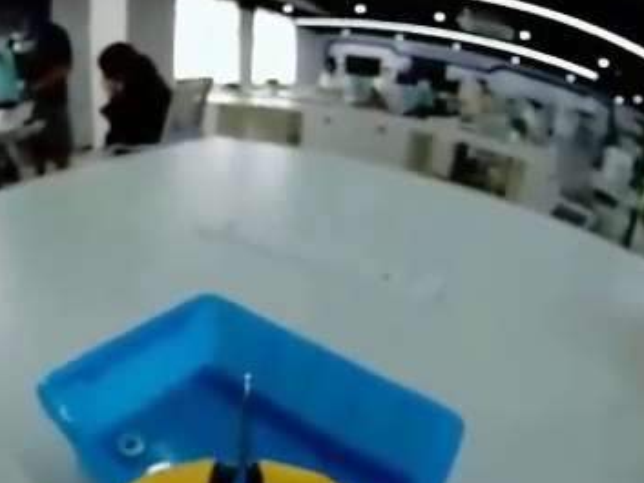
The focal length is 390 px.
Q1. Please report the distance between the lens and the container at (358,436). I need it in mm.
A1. 188mm or so.

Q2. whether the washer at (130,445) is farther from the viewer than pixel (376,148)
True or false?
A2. False

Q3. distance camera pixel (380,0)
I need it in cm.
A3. It's about 462.0cm away.

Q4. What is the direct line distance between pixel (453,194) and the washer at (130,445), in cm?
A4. Close to 75.0cm.

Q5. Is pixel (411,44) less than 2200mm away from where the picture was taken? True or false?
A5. False

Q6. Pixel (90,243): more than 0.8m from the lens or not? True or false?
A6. False

